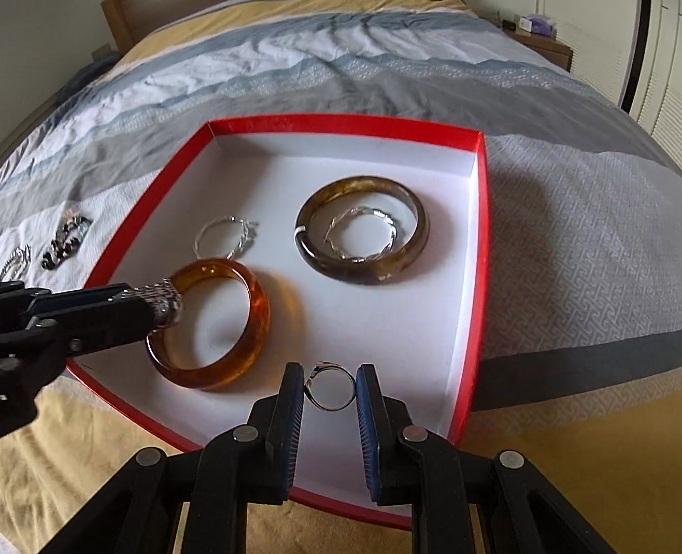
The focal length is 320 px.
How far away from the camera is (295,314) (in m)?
0.161

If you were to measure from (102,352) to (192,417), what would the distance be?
0.077 meters

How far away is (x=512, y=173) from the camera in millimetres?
193

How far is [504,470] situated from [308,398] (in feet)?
0.309

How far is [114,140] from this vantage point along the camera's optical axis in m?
0.359

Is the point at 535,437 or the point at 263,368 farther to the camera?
the point at 263,368

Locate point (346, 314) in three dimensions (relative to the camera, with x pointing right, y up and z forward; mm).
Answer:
(3, -18, 158)

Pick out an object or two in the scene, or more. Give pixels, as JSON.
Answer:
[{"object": "twisted silver bracelet", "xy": [224, 236]}, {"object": "dark brown bangle", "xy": [418, 227]}, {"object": "small silver ring", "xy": [330, 388]}, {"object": "red-rimmed white tray", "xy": [475, 259]}, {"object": "amber bangle", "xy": [249, 331]}, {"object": "dark beaded bracelet", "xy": [65, 241]}]

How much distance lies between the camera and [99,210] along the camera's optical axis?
0.837 feet

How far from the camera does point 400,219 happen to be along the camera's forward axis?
0.183m

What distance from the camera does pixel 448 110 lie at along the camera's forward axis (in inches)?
10.03

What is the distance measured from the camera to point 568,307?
135mm

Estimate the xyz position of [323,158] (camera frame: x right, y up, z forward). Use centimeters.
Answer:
(-1.2, 8.6, 22.1)

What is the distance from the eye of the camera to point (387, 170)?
0.677 ft

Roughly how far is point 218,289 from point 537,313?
0.565 ft

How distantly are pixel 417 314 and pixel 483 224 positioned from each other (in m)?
0.054

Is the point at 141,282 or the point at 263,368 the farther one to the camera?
the point at 141,282

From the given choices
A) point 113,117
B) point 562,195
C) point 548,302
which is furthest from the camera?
point 113,117
